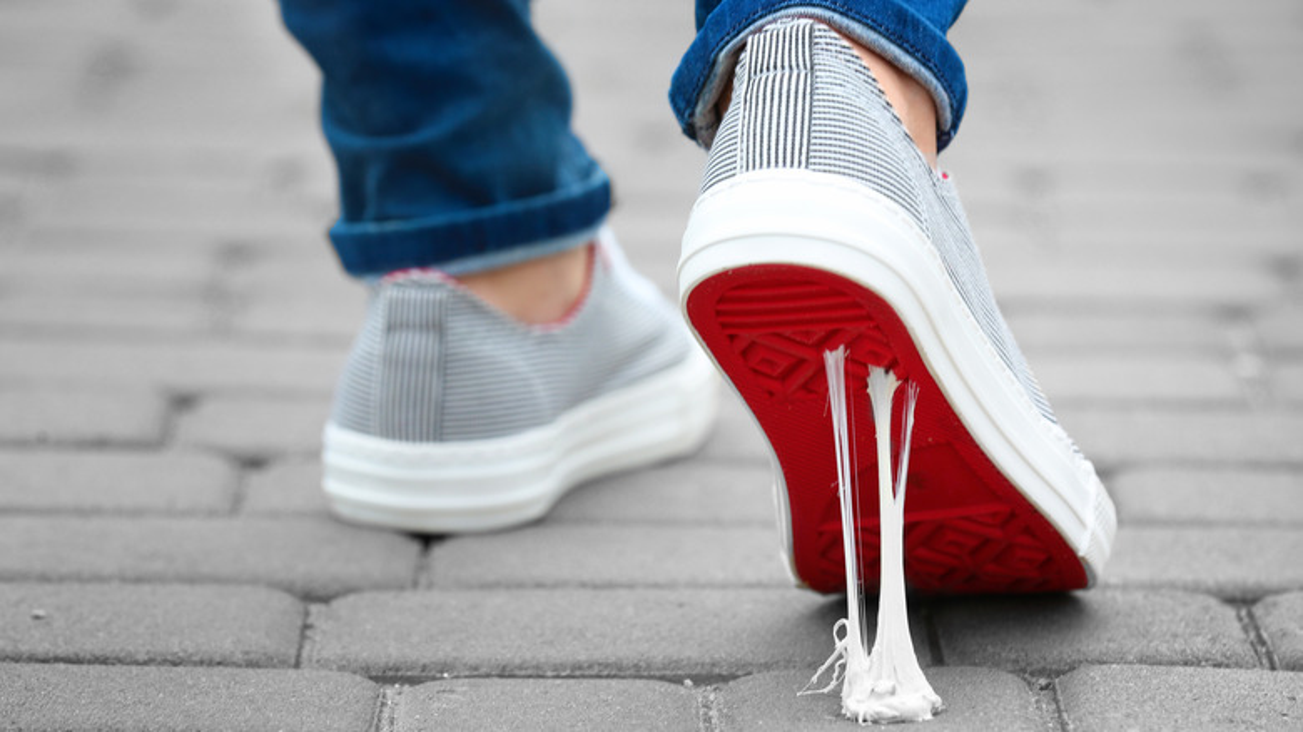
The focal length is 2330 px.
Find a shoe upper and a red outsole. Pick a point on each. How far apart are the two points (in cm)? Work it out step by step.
Shoe upper: at (849, 142), depth ≈ 68.9 cm
Red outsole: at (801, 438), depth ≈ 72.6 cm
Gap across the image ≈ 8.9 cm
Depth gap = 72.6 − 68.9 = 3.7 cm
Total distance = √(gap across the image² + depth gap²) = √(8.9² + 3.7²) = 9.6 cm
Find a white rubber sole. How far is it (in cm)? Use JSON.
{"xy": [926, 315], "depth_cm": 68.1}
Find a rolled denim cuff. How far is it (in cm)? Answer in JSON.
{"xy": [478, 233], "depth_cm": 88.9}
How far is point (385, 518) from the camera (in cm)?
90.2
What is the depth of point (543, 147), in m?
0.906
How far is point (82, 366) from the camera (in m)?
1.066
